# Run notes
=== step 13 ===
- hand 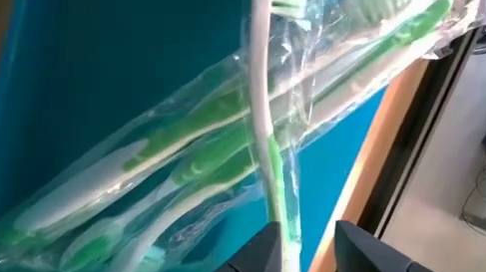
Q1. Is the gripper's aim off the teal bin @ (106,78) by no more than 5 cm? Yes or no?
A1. No

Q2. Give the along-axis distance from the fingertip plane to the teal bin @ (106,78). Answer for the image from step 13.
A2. About 2.2 cm along the axis.

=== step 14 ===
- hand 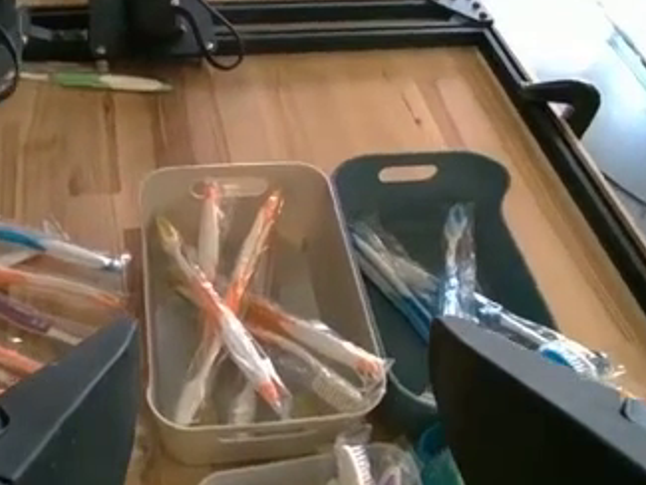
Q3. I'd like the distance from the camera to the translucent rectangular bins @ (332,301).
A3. It's roughly 44.8 cm from the lens.

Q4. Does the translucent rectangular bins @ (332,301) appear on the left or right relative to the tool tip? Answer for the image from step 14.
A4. Pretty sure it's right.

